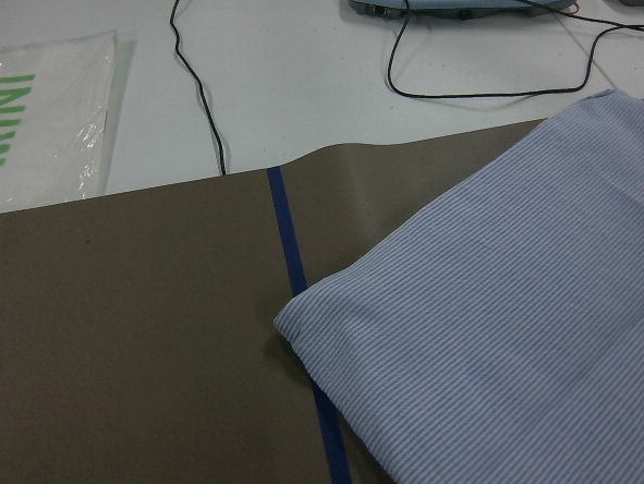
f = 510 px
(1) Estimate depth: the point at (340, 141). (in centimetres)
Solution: 54 cm
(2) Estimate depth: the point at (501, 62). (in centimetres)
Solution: 61 cm
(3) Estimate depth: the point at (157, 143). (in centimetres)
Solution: 54 cm
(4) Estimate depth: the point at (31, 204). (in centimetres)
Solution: 49 cm
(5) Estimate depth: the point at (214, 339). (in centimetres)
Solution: 30 cm
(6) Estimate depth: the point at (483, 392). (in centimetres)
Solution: 28 cm
